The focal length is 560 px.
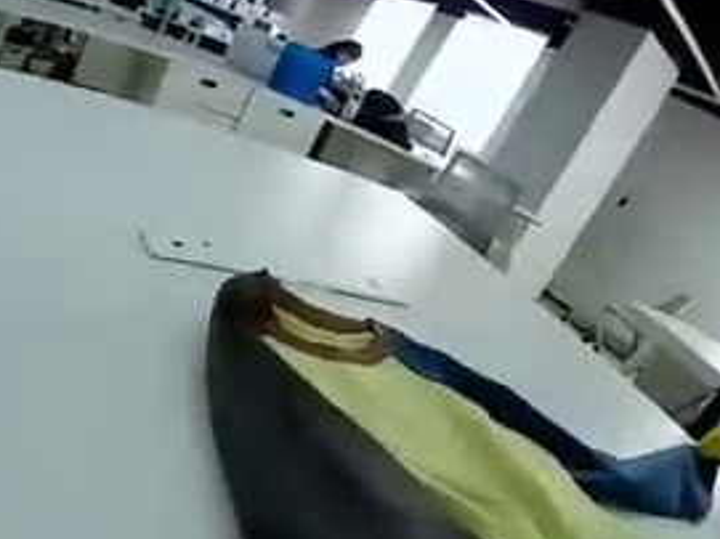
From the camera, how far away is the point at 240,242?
1.749 ft

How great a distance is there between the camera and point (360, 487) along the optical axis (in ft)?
0.784

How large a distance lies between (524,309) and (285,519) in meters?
0.725

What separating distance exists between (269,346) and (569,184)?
4307 millimetres

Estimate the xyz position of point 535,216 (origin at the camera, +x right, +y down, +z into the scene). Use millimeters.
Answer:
(1255, -411, 3932)

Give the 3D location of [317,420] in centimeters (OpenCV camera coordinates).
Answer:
(-2.3, 7.7, 28.0)

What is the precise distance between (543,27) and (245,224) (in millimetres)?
5659

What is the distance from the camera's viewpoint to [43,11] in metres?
1.967

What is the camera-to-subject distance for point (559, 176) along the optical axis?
4140mm

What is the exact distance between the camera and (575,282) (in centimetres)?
501.1

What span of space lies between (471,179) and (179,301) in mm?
2778

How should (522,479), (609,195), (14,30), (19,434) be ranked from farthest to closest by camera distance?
(609,195) > (14,30) > (522,479) > (19,434)

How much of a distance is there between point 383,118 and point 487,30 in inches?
149.62

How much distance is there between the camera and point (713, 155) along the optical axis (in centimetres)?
435.3

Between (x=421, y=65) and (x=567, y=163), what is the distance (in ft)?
9.456

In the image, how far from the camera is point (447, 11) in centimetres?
626.4

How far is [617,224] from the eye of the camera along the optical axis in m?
4.849

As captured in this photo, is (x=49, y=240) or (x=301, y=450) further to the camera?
(x=49, y=240)

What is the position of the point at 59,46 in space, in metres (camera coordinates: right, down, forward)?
(-2.461, -1.905, 3.854)

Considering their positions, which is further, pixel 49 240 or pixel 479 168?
pixel 479 168

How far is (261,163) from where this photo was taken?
89.5 cm

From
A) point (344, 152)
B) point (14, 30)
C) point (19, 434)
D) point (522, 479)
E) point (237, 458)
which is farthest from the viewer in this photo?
point (14, 30)

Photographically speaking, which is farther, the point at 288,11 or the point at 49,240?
the point at 288,11
